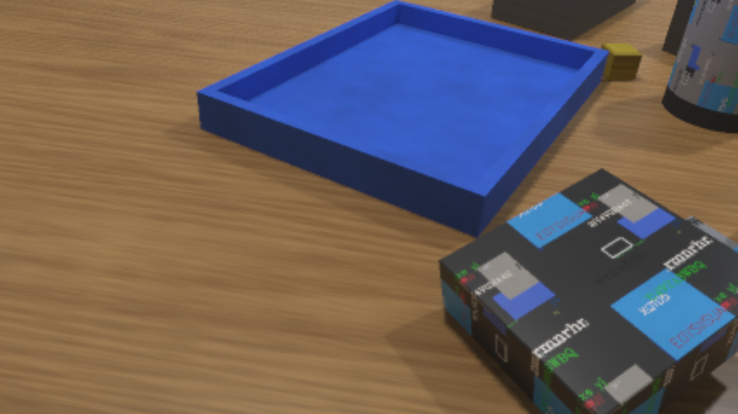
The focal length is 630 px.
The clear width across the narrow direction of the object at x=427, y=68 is 177 mm.
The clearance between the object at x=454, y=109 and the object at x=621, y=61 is 7 mm.
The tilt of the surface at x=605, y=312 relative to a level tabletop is 13°.
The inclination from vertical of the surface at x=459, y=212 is 0°.
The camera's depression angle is 35°.
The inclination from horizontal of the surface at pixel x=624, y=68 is 90°.
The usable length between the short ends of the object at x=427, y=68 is 232 mm.
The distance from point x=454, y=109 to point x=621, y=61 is 166 mm.
